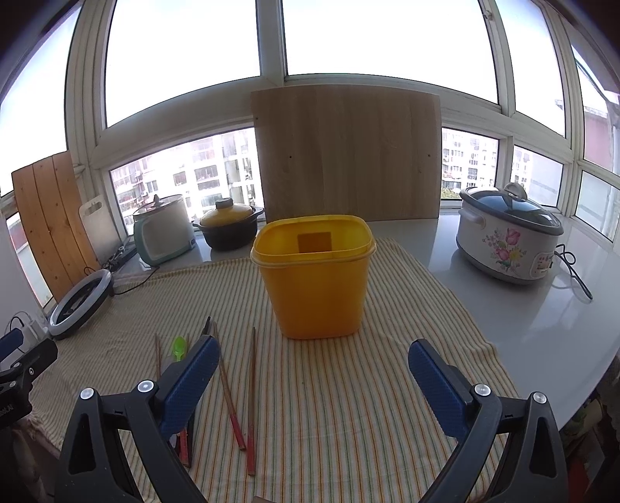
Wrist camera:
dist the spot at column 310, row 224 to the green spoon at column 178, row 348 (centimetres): 27.5
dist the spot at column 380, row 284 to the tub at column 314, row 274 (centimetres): 20.8
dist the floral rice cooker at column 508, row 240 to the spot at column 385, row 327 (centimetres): 29.3
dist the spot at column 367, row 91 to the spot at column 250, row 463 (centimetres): 79.1
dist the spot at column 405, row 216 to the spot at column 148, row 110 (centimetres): 89.5
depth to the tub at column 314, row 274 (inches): 10.0
